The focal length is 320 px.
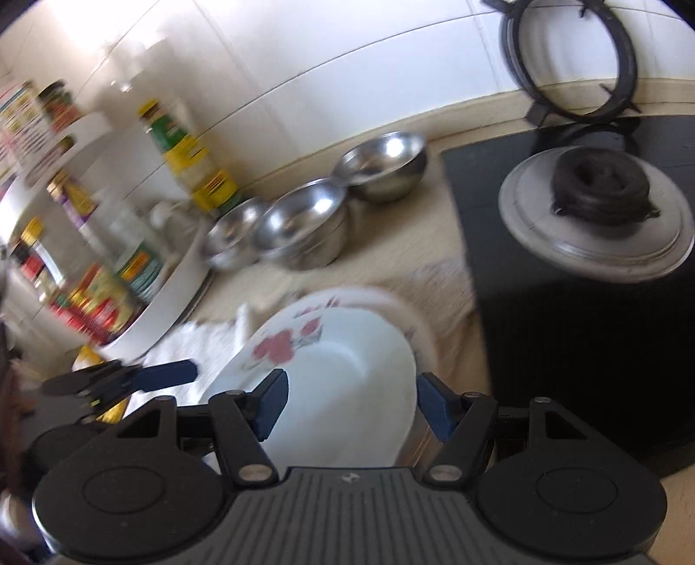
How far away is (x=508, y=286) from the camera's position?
9.05 inches

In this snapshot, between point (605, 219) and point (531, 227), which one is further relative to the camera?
point (531, 227)

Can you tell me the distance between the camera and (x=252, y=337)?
282 millimetres

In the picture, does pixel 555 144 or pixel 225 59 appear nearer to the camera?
pixel 555 144

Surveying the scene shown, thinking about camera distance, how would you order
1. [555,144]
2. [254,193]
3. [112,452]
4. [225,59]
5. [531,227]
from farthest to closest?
[254,193]
[225,59]
[555,144]
[531,227]
[112,452]

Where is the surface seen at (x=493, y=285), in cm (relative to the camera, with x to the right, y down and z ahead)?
(11.4, -1.2, 23.8)

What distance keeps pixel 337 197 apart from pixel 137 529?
31.7 centimetres

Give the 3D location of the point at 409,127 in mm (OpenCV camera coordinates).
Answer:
(85, -243, 402)

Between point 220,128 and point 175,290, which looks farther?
point 220,128

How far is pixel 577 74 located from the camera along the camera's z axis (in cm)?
27.9

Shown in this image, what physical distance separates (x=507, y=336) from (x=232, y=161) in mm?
479

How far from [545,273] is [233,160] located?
476 millimetres

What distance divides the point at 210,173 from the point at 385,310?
1.168ft

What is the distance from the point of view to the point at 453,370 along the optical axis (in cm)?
21.0

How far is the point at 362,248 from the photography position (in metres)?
0.342

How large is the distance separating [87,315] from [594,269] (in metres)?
0.568

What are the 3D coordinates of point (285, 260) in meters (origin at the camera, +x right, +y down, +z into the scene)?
(-0.061, -0.039, 0.308)

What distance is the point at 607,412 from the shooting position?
14.1 centimetres

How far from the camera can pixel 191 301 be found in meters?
0.410

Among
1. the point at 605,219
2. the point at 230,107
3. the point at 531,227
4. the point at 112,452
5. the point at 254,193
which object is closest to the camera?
the point at 112,452

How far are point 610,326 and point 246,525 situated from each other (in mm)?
238

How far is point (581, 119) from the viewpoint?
28.8cm

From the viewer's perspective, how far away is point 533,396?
0.173m
